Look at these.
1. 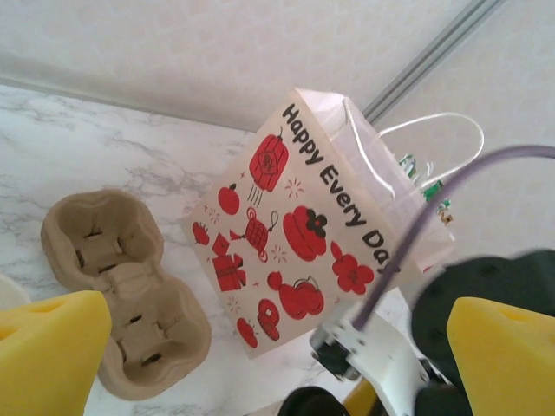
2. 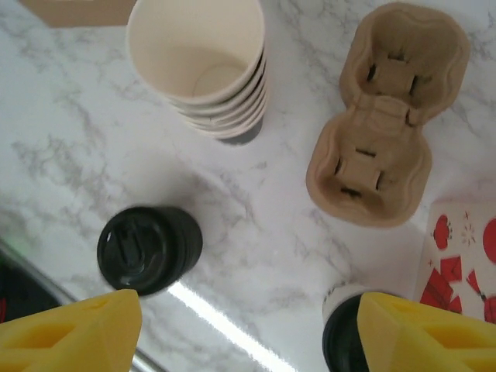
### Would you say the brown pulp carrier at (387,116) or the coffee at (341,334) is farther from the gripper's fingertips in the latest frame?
the brown pulp carrier

